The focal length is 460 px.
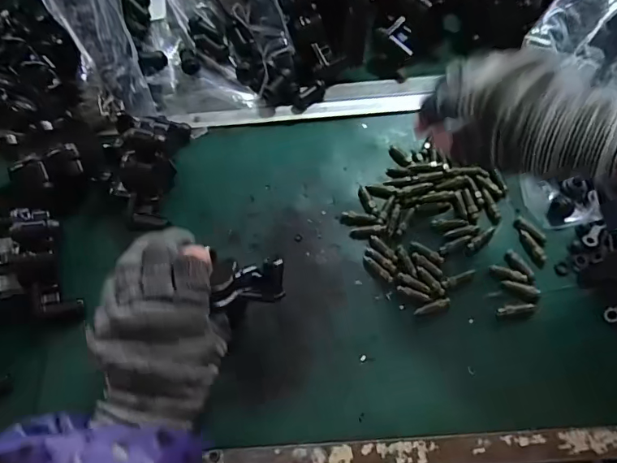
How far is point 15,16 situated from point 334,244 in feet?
1.321

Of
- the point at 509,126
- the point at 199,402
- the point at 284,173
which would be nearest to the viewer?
the point at 509,126

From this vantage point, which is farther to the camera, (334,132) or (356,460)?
(334,132)

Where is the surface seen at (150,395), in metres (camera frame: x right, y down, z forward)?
(-0.089, 0.093, 0.261)

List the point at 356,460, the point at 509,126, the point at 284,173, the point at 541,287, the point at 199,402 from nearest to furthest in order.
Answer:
the point at 509,126 < the point at 199,402 < the point at 356,460 < the point at 541,287 < the point at 284,173

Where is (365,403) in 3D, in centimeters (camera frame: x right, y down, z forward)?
(4.1, 12.4, 33.2)

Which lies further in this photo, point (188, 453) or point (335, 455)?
point (335, 455)

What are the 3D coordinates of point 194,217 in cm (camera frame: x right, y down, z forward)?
(-9.6, -1.2, 38.9)

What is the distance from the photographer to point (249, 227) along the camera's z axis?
387 millimetres

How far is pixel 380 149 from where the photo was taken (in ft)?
1.328

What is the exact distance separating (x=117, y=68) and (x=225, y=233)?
178mm

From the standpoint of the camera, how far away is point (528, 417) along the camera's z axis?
322mm

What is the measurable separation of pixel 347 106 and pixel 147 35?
20.1 cm

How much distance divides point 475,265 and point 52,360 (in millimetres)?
338

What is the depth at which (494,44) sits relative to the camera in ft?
1.389

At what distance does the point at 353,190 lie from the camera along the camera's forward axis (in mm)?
394

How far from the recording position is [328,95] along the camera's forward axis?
1.416 ft

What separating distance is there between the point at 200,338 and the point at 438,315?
179 millimetres

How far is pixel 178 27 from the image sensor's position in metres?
0.441

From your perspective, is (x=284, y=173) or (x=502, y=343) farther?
(x=284, y=173)

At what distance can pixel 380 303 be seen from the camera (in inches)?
14.04

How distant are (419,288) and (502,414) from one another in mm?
104

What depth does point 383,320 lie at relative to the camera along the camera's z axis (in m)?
0.353
